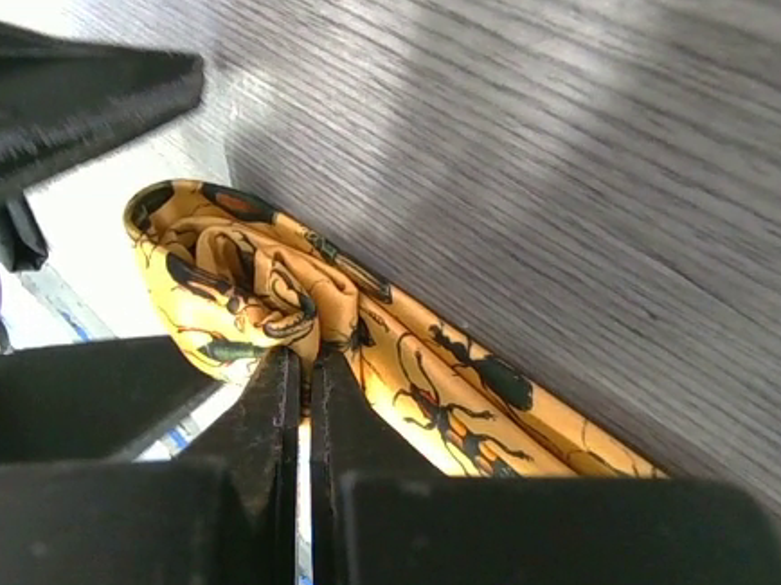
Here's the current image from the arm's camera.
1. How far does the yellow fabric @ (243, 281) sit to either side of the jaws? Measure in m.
Should be 0.015m left.
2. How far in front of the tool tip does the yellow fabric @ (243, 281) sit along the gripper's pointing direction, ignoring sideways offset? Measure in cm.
The yellow fabric @ (243, 281) is 1.6cm ahead.
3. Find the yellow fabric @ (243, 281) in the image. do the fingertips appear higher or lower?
The fingertips are lower in the image.
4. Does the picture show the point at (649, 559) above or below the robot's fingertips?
In the picture, the point at (649, 559) is below the robot's fingertips.
